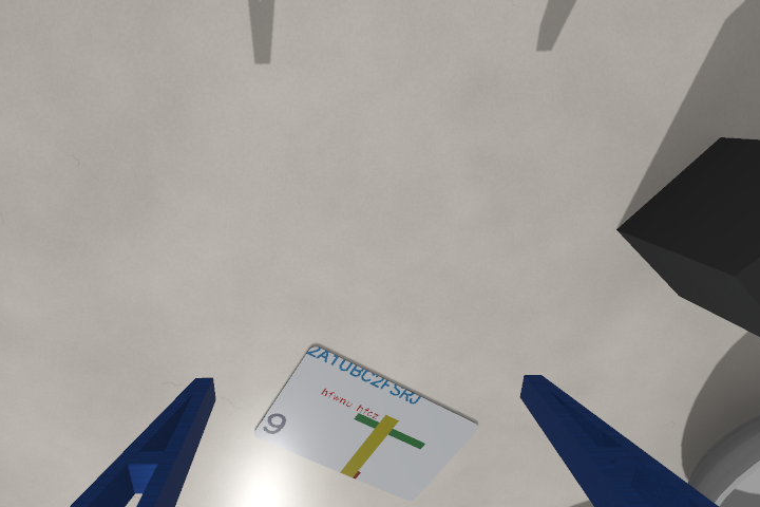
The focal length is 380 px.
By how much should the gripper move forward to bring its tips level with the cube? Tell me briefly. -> Still 2.6 cm.
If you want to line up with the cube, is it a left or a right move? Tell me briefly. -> Should be right.
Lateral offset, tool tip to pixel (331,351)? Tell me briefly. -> Roughly 0.8 cm to the left for pixel (331,351).
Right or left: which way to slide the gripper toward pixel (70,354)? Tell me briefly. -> Looks like left.
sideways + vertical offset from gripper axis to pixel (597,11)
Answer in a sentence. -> It needs 7.2 cm to the right and 9.5 cm up.
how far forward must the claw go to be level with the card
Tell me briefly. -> Around 5.4 cm to go.
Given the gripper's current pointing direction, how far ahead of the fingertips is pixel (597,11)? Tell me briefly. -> 5.3 cm forward.
